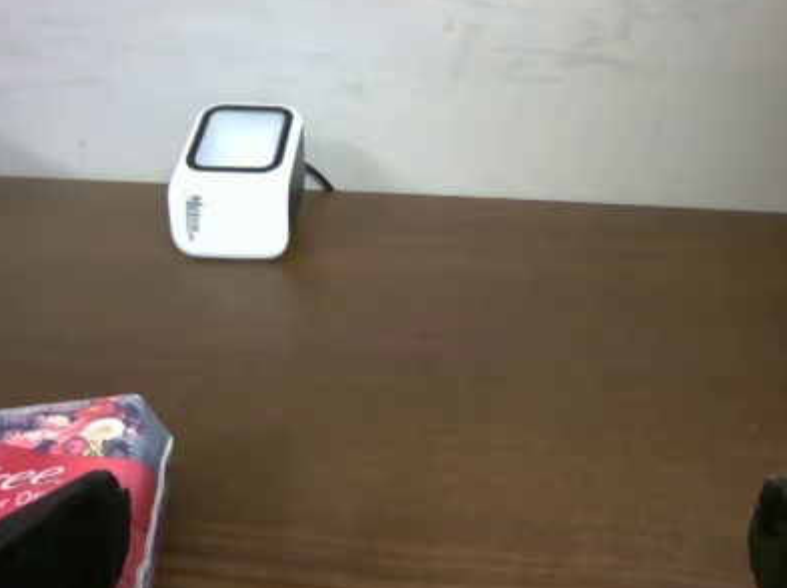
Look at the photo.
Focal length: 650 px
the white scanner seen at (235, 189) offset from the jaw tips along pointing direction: 39cm.
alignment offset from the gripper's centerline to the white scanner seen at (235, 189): Left by 15cm, down by 7cm.
